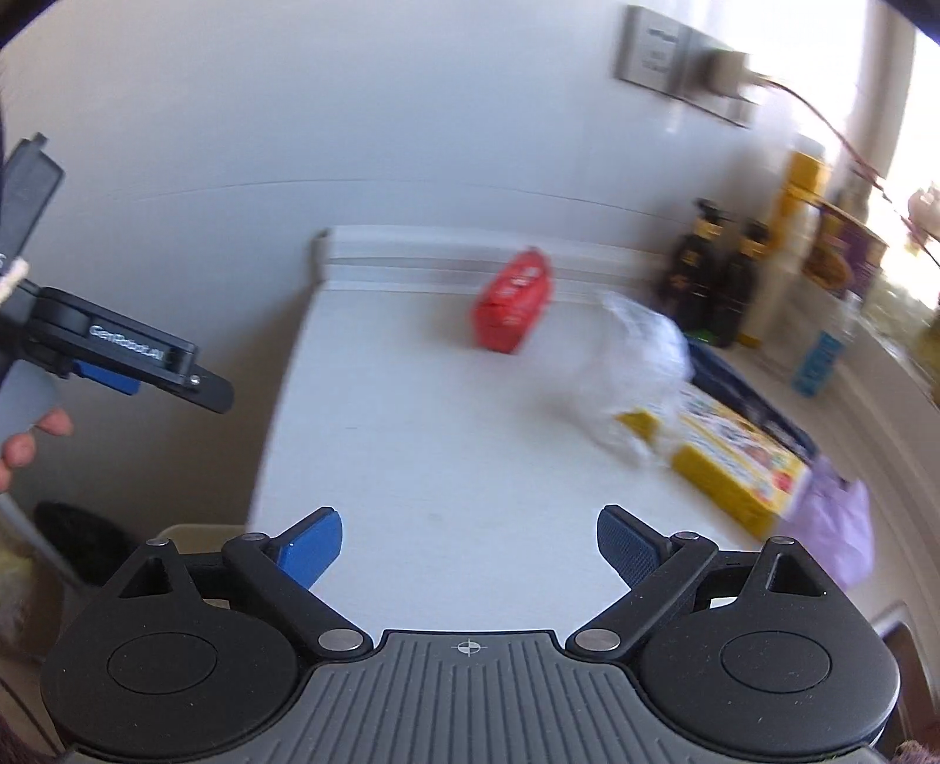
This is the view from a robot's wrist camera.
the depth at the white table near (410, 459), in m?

0.318

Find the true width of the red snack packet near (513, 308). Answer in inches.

2.4

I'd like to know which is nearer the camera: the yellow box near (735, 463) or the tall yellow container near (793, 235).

yellow box

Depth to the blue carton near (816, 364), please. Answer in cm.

37.9

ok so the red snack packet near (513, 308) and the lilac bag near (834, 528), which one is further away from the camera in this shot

red snack packet

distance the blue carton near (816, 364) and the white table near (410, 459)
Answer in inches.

17.8

